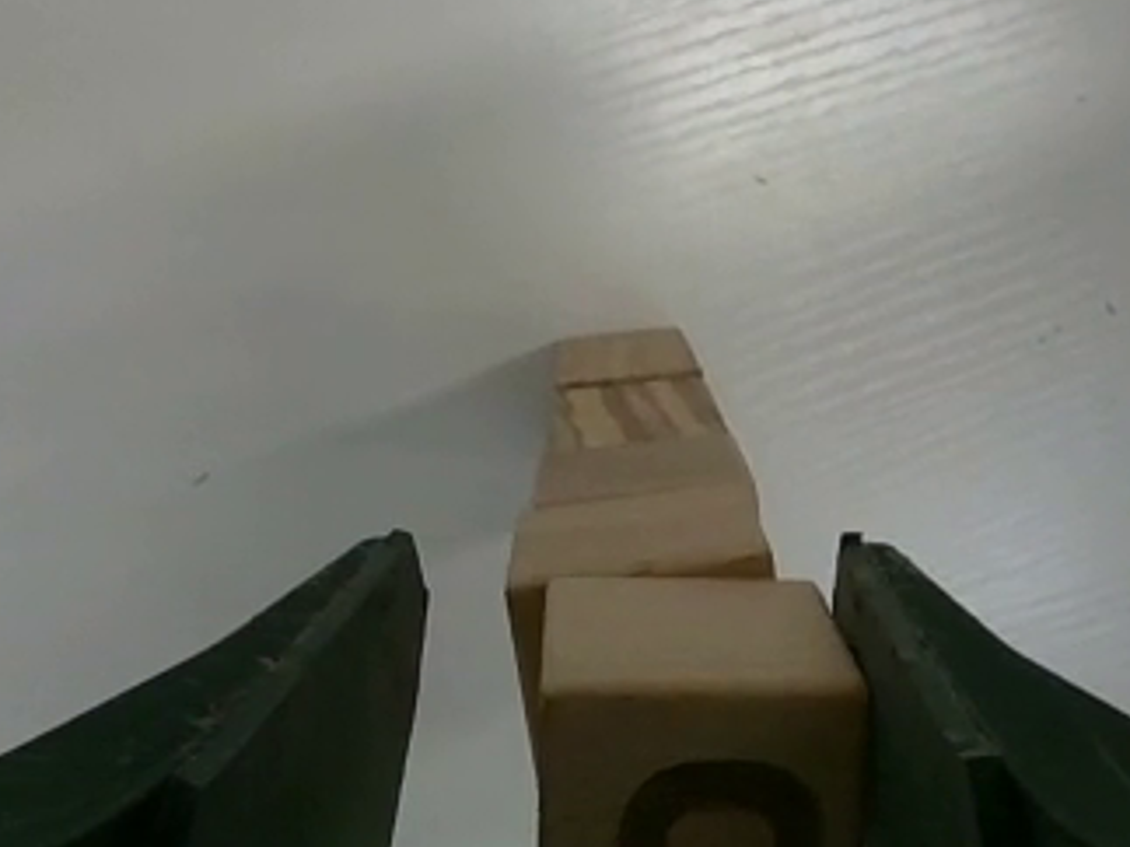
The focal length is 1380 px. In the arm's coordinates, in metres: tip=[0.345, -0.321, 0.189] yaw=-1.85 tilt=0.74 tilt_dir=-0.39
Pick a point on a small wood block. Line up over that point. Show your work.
Small wood block: pixel (652, 355)
Going straight down, the gripper lands at: (622, 564)
Gap right in the picture ≈ 0.015 m
Gap up in the picture ≈ 0.007 m
Picture right, in the arm's axes = (cos(yaw), sin(yaw)) = (cos(-1.85), sin(-1.85)) = (-0.276, -0.961)
Picture up, in the arm's axes = (-sin(yaw), cos(yaw)) = (0.961, -0.276)
Move = gap right × picture right + gap up × picture up = 0.015 × (-0.276, -0.961) + 0.007 × (0.961, -0.276) = (0.003, -0.016) m
Goal = tip + move = (0.345, -0.321) + (0.003, -0.016) = (0.348, -0.337) m
Distance to move = √(0.003² + (-0.016)²) = 0.016 m
Lined up before moving (within 0.02 m)? 0.016 < 0.02, so yes
